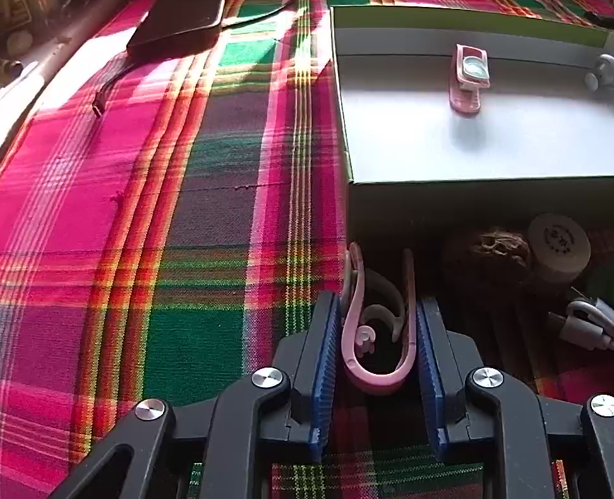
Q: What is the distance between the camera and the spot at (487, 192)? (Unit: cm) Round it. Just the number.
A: 12
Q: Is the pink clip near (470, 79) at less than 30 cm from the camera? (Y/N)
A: Y
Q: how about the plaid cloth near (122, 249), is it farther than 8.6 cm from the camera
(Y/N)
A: Y
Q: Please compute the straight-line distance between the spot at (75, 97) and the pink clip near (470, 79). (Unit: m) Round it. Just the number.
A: 0.26
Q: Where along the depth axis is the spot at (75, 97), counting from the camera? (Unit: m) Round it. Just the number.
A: 0.23
